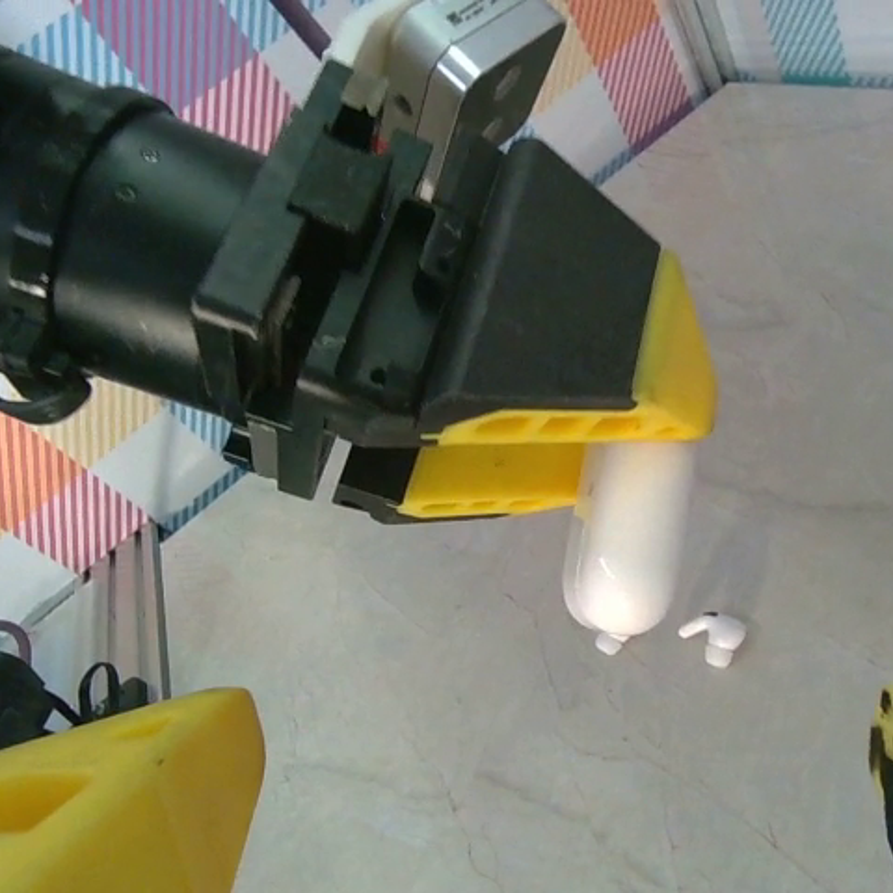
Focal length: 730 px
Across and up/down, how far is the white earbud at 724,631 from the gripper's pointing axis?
right by 7.3 centimetres and down by 14.0 centimetres

